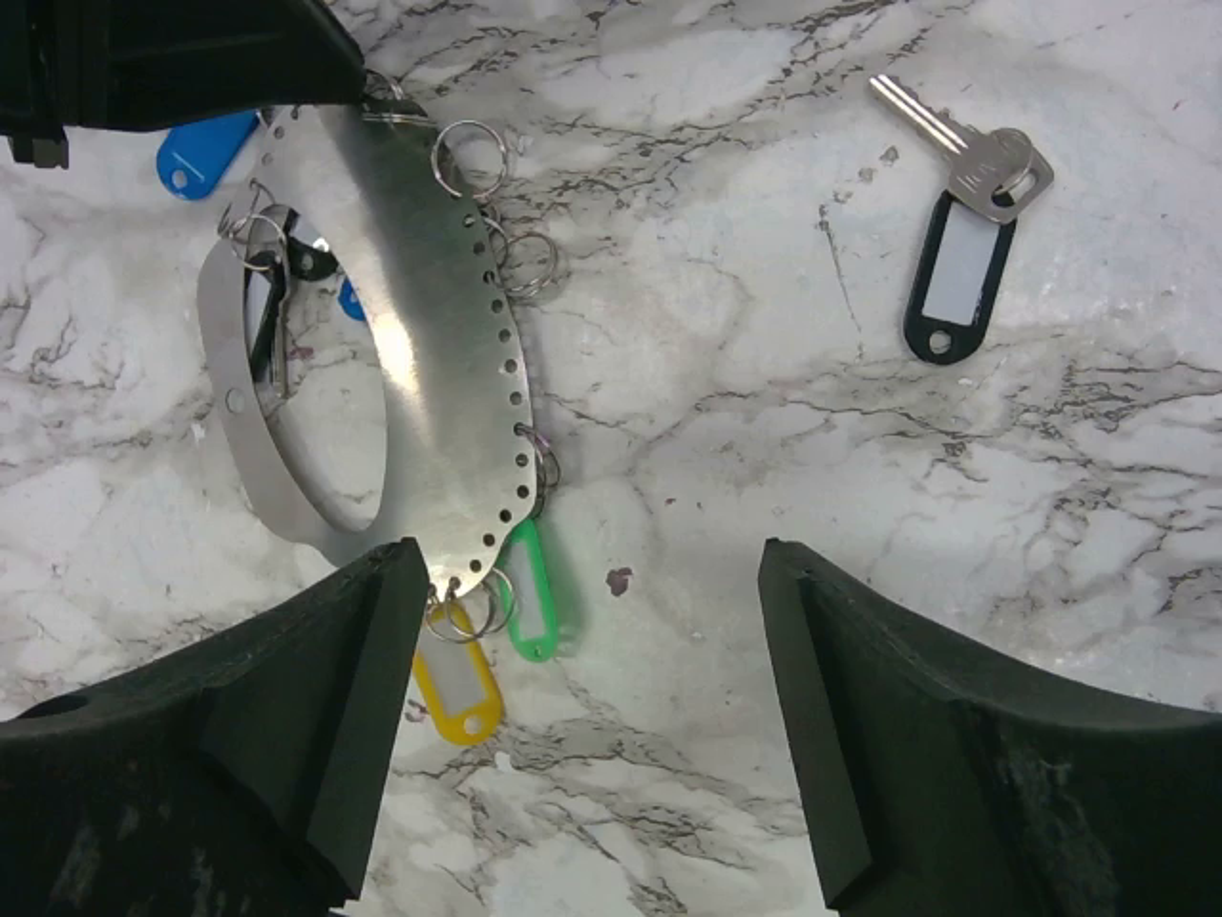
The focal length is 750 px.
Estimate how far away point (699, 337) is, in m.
0.221
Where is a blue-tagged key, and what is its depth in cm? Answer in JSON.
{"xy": [197, 151], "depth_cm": 25.9}
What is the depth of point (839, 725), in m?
0.099
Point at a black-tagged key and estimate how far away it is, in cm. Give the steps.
Position in the image: (965, 253)
Endpoints: (934, 362), (975, 215)
Size in the image = √((975 - 934)² + (362 - 215)²) = 153 px
Actual size ≈ 3.9 cm
Depth = focal length · actual size / size in the image = 750 · 3.9 / 153 = 19.1 cm
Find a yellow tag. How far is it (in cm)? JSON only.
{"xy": [455, 679], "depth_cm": 25.2}
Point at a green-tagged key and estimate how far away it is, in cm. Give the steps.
Position in the image: (531, 625)
Endpoints: (515, 530), (539, 659)
Size in the image = √((539 - 515)² + (659 - 530)²) = 131 px
Actual size ≈ 4.2 cm
Depth = focal length · actual size / size in the image = 750 · 4.2 / 131 = 24.0 cm
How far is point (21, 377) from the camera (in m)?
0.306
